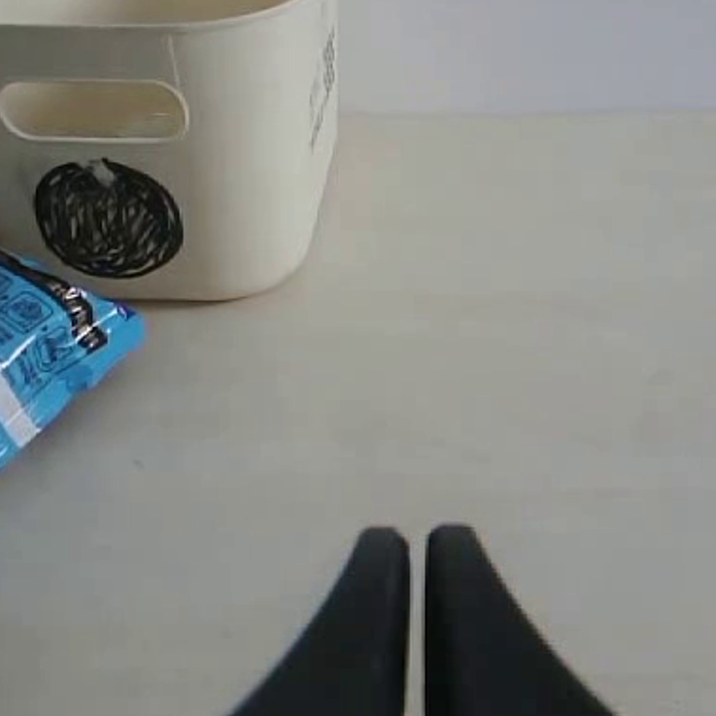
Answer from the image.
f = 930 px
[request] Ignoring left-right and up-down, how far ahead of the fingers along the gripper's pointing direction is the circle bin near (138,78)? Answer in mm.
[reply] Roughly 300 millimeters.
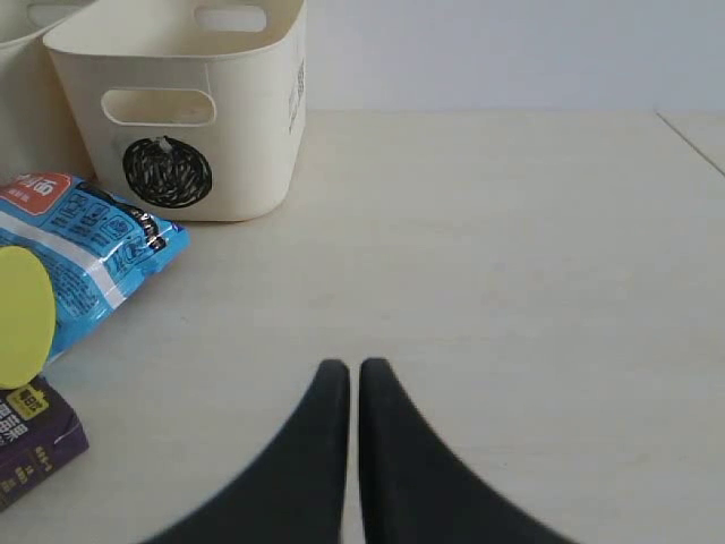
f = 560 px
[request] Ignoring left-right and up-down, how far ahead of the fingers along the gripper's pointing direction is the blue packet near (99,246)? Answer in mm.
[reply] Roughly 240 millimeters.
